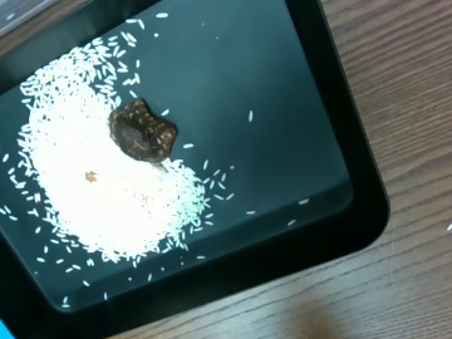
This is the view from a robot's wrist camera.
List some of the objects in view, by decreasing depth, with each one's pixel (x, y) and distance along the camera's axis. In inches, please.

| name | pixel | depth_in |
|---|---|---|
| white rice pile | [117, 206] | 11.4 |
| brown lump | [142, 136] | 9.7 |

